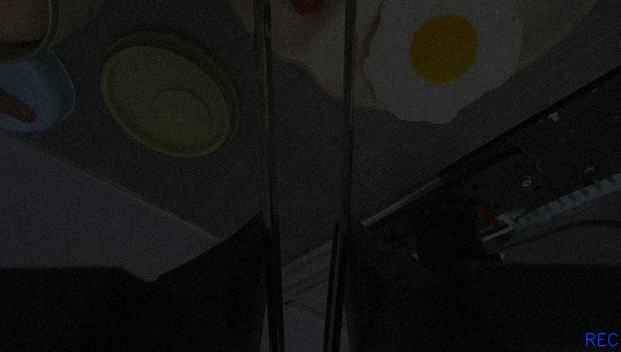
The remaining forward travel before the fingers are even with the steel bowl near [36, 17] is 11 centimeters.
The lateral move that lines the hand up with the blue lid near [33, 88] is 22 centimeters left.
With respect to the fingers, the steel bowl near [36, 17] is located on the left.
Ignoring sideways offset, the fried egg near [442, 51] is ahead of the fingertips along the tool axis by 10 centimeters.
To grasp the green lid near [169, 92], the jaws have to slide left.
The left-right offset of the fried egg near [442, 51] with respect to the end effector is 8 centimeters right.
